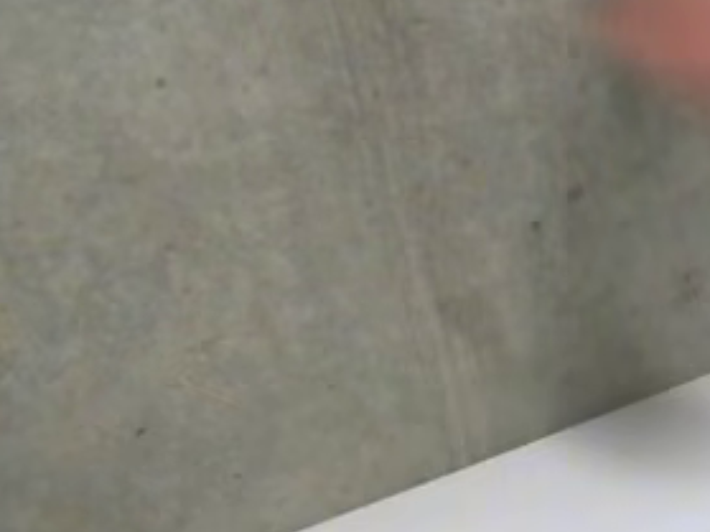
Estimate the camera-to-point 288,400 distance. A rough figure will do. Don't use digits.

Seventy centimetres

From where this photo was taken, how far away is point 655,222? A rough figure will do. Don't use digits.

Seventy-six centimetres

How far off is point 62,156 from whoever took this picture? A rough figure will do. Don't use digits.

Sixty-four centimetres

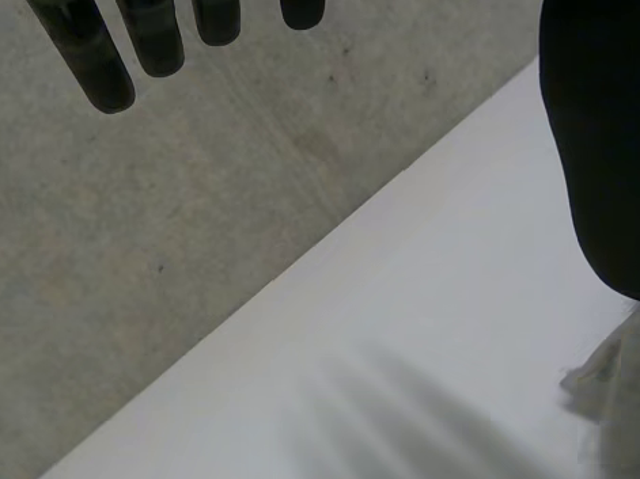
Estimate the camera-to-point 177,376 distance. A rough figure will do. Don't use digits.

Sixty centimetres

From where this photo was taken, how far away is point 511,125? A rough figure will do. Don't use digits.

Fifty-nine centimetres

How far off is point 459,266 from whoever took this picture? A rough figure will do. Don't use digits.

Forty-one centimetres

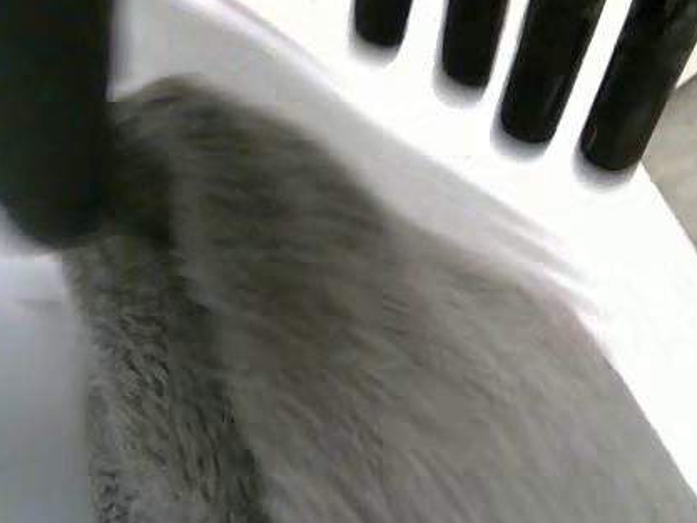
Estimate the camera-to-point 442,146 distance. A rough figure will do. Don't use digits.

Thirty-nine centimetres

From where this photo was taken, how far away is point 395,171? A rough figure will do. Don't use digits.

Thirty-three centimetres

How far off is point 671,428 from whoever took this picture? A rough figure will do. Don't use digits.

Thirty-seven centimetres

